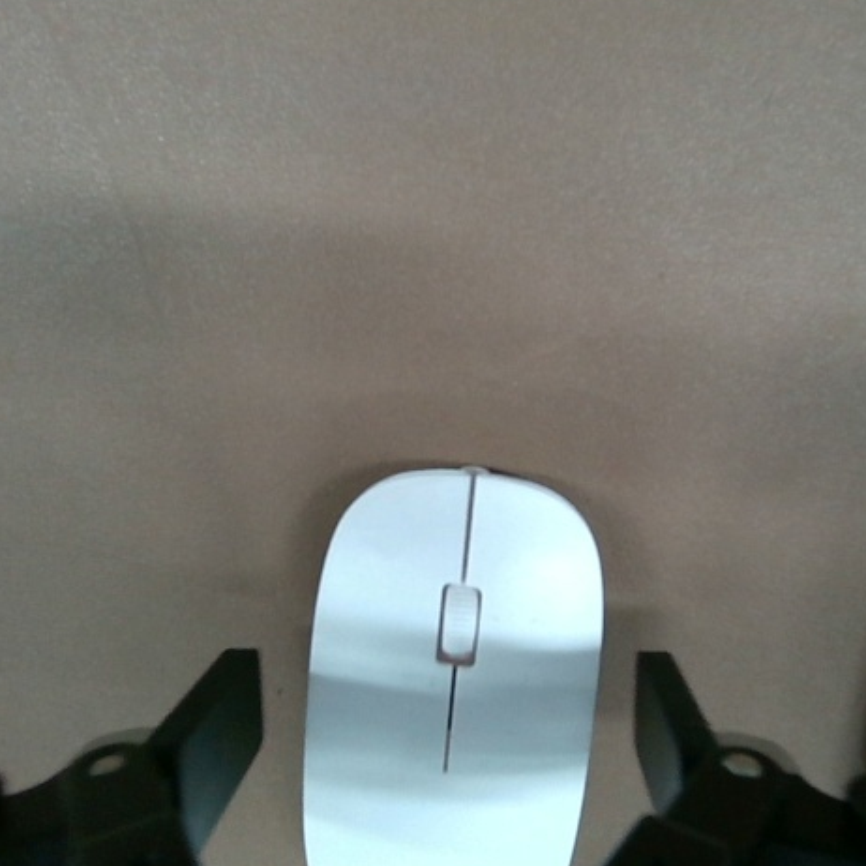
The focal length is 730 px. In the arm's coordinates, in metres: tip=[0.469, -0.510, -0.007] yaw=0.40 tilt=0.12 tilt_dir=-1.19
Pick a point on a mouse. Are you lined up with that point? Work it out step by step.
Mouse: pixel (450, 673)
Going straight down, the gripper lands at: (447, 704)
Offset right in the picture: about 0.003 m
Offset up in the picture: about 0.020 m
Picture right, in the arm's axes = (cos(yaw), sin(yaw)) = (cos(0.40), sin(0.40)) = (0.921, 0.389)
Picture up, in the arm's axes = (-sin(yaw), cos(yaw)) = (-0.389, 0.921)
Move = offset right * picture right + offset up * picture up = 0.003 * (0.921, 0.389) + 0.020 * (-0.389, 0.921) = (-0.005, 0.020) m
Target = tip + move = (0.469, -0.510) + (-0.005, 0.020) = (0.464, -0.490) m
Length of the move = sqrt((-0.005)^2 + 0.020^2) = 0.021 m
Lined up (within 0.02 m)? 0.021 >= 0.02, so no
